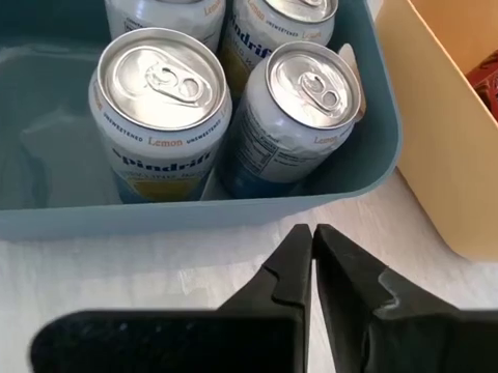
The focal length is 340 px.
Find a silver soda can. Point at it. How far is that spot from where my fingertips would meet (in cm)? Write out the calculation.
Where the fingertips would meet: pixel (316, 243), depth ≈ 10.9 cm
Silver soda can: pixel (159, 96), depth ≈ 13.5 cm
Ahead = object depth − fingertip depth = 13.5 − 10.9 = 2.6 cm
Right of the fingertips ≈ -6.1 cm
Down from the fingertips ≈ -5.5 cm
Total distance = √(ahead² + right² + down²) = √(2.6² + (-6.1)² + (-5.5)²) = 8.6 cm
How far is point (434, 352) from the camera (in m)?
0.043
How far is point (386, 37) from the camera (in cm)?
27.4
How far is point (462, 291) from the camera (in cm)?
31.8
